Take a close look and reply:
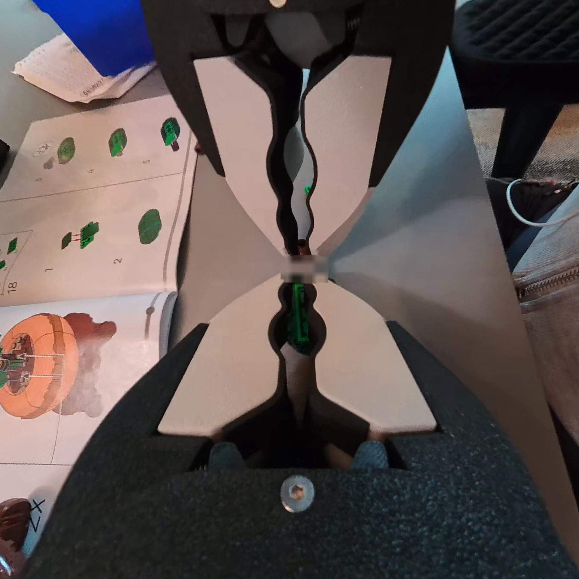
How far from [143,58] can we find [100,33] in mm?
34

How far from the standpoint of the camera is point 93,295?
186mm

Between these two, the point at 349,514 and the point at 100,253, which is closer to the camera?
the point at 349,514

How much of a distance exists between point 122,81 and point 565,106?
4.827 ft

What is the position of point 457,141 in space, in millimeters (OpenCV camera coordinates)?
(109, -96, 184)

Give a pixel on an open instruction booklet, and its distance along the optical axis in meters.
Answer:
(87, 213), 0.219 meters

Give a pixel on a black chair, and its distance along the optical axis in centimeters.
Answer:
(546, 37), 25.5 centimeters

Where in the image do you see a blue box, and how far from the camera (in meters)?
(80,4), 0.229 meters

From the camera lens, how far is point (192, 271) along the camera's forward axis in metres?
0.183

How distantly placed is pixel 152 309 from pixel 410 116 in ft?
0.500

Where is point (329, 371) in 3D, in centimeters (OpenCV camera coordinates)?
(1.1, 2.2, 7.7)

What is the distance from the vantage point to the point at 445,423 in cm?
6.3

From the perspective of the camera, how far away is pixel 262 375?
0.077m

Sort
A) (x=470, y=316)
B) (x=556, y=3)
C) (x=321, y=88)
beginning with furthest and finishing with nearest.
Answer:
(x=556, y=3) → (x=470, y=316) → (x=321, y=88)

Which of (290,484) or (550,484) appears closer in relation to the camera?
(290,484)

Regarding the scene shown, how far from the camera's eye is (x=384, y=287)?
0.155 meters

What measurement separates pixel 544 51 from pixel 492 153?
0.944 m

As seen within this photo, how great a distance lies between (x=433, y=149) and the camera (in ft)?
0.606

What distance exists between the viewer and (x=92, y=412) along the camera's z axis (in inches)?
6.08

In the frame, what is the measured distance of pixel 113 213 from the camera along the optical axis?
215mm
